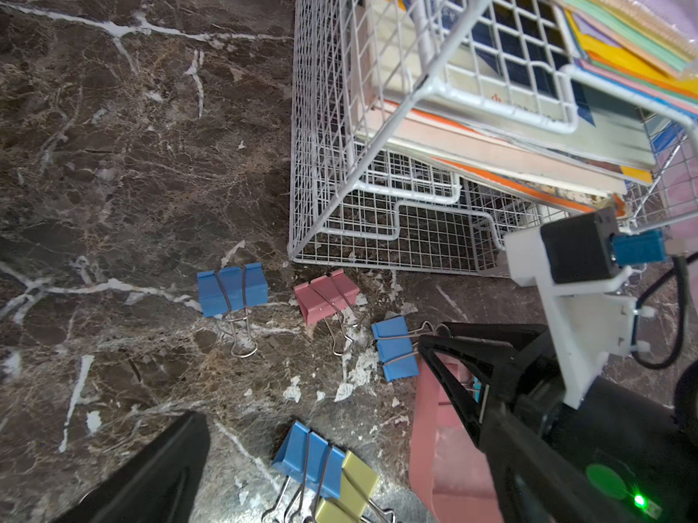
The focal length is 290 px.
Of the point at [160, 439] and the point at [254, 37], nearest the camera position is the point at [160, 439].
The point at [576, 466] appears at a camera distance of 14.6 cm.
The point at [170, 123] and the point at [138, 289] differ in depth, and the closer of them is the point at [138, 289].
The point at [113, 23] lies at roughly 26.1 cm from the camera.
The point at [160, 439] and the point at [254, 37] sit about 36.0 cm from each other.
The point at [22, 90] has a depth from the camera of 22.3 cm.
